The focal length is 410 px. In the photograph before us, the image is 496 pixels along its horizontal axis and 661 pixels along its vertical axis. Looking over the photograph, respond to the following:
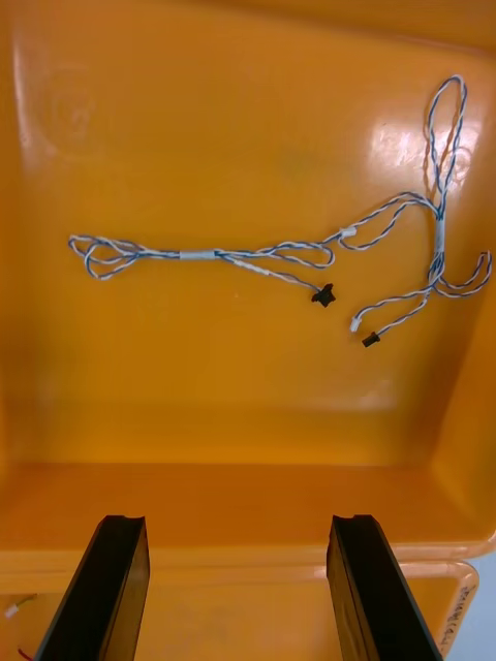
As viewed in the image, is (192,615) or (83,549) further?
(192,615)

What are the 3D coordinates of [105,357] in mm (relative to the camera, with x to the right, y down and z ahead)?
(-81, 17, 248)

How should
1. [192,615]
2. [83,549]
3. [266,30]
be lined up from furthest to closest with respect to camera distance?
[192,615], [83,549], [266,30]

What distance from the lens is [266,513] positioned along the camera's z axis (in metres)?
0.26

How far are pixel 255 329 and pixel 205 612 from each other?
25.8cm

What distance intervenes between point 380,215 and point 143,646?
39.1 cm

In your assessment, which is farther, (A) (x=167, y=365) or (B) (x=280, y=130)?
(A) (x=167, y=365)

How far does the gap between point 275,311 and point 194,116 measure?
0.12 meters

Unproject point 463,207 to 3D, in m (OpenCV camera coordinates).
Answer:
(0.133, -0.073, 0.240)

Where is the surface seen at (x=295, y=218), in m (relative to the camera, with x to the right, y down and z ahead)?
(0.031, -0.063, 0.230)

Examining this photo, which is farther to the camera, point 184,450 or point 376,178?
point 184,450

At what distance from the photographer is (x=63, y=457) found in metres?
0.27

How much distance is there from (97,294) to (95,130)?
8.6 centimetres

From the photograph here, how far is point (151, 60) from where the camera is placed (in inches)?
7.65

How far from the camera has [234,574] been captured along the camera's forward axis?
0.24m

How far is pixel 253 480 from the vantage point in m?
0.28

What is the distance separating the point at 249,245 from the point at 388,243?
0.273 ft

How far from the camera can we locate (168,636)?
0.35 m

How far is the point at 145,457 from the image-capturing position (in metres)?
0.28

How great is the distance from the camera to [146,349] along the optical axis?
0.815 ft

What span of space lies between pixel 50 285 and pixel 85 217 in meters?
0.04

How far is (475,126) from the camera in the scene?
0.23 meters

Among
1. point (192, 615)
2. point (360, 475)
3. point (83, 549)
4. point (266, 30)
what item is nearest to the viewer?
point (266, 30)
